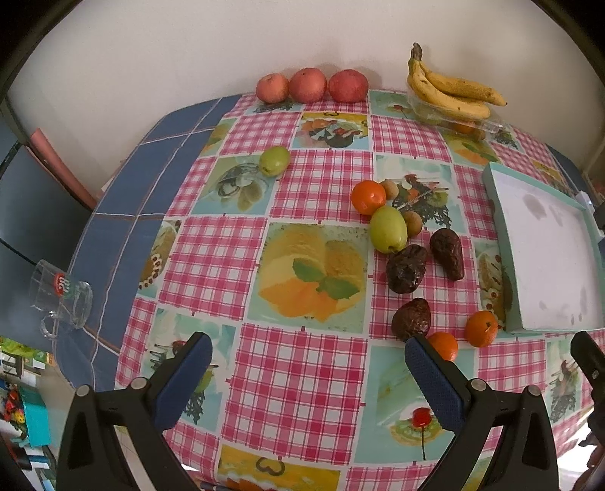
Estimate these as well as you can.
**Find the depth of pixel 181,136. Answer in cm. Roughly is fine.**
40 cm

**How far into the scene is pixel 133,315, counting from the camera (cm)? Roughly is fine.**
24 cm

**Is the distance from the camera to pixel 180,148 greater than the distance to pixel 318,255?**
Yes

